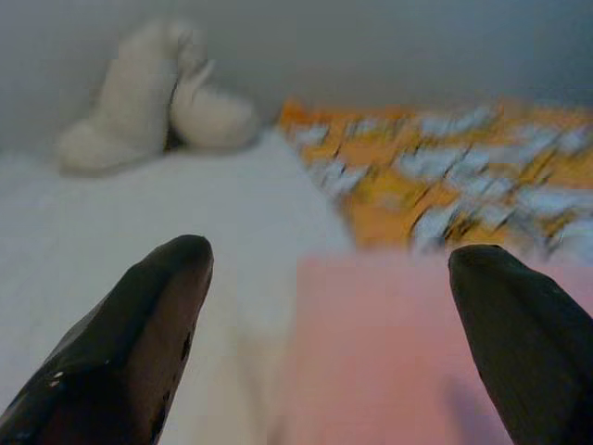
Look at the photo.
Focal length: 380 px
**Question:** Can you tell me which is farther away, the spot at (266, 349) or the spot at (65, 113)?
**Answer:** It's the spot at (65, 113).

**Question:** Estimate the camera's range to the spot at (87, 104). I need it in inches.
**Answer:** 36.8 inches.

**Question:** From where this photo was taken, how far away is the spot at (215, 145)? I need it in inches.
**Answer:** The camera is 34.2 inches from the spot at (215, 145).

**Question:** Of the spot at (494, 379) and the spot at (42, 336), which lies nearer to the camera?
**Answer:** Pretty sure it's the spot at (494, 379).

